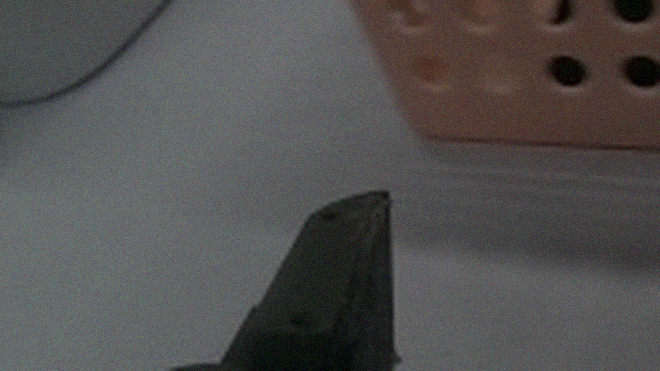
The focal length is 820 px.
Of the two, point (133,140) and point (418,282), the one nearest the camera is point (418,282).
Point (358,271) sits 9 cm from the camera.
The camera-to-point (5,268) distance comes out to 22 cm.
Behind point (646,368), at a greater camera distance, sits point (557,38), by 2 cm.
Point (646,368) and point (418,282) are 5 cm apart.
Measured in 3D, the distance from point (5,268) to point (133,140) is 5 cm.
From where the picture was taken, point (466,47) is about 16 cm away.
